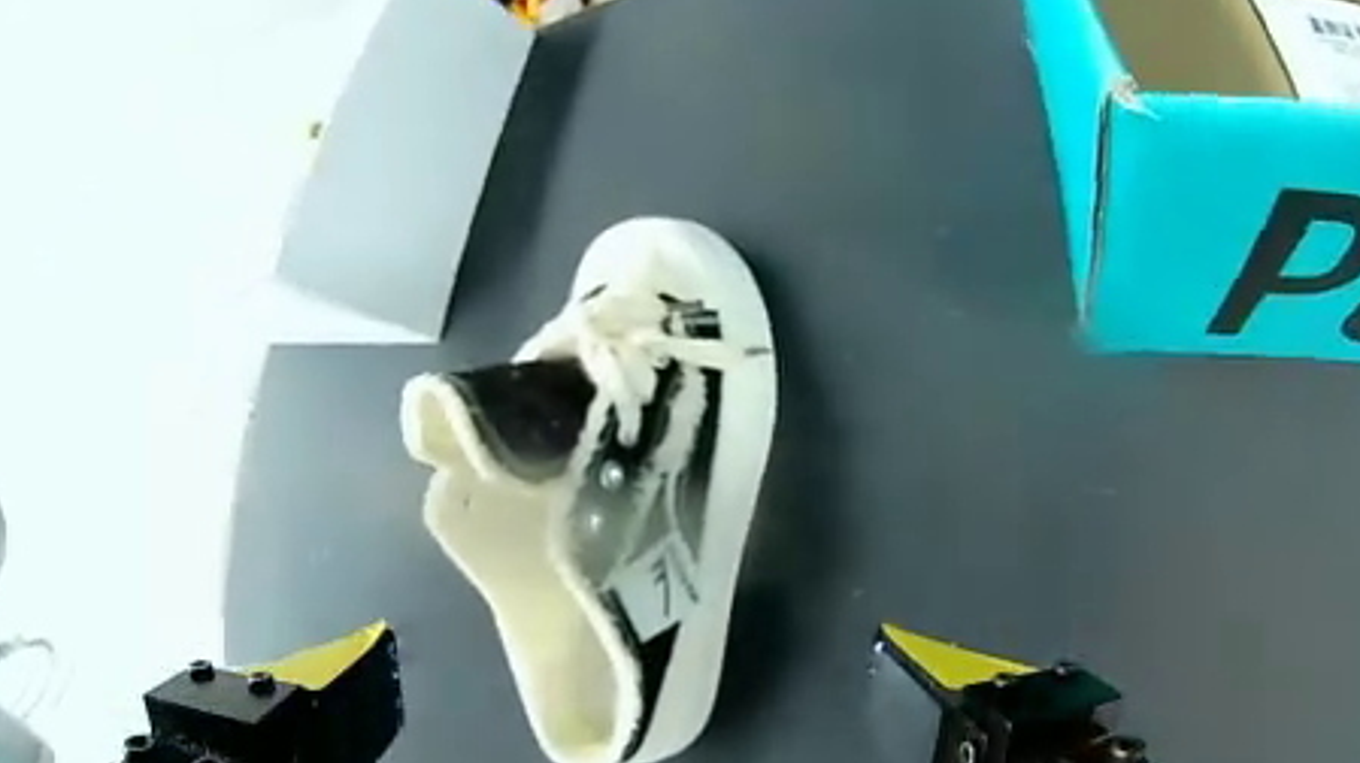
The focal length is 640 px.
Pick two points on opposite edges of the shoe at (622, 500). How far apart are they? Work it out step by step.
Physical size ≈ 14.9 cm
Opposite edges: (469, 579), (774, 424)
Size in the image = √((774 - 469)² + (579 - 424)²) = 342 px
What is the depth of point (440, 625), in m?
0.389
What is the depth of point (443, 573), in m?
0.396
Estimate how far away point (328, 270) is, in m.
0.374
